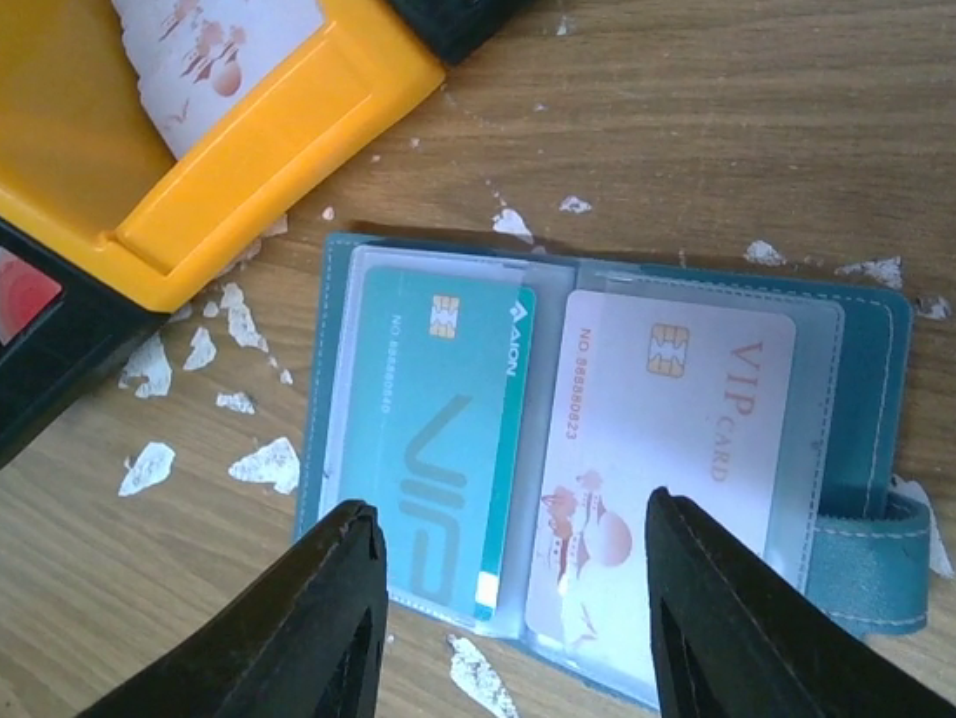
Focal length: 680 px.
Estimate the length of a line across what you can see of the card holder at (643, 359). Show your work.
Physical size ≈ 16.5 cm
Edge pixels: (305, 450), (926, 512)
Size in pixels = √((926 - 305)² + (512 - 450)²) = 624 px
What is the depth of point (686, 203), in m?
0.17
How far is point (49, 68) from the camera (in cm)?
21.4
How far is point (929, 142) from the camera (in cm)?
14.1
